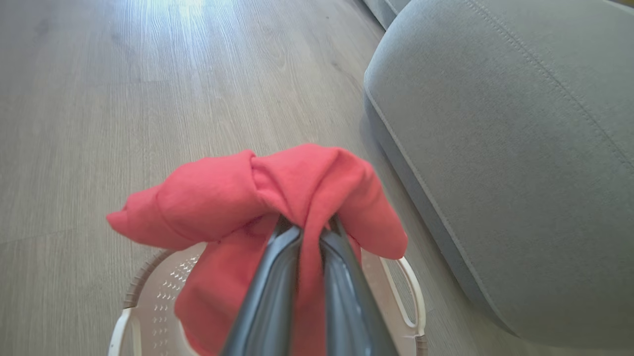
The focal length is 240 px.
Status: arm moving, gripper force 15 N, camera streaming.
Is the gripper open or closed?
Closed, gripping something

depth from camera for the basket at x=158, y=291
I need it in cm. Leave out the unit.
26.0

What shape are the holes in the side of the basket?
Small and round

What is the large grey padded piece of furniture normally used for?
It is normally used for sitting on.

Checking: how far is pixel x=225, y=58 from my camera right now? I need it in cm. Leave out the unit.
61.7

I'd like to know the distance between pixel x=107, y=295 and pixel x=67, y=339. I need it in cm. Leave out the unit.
6.6

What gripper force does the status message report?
15 N

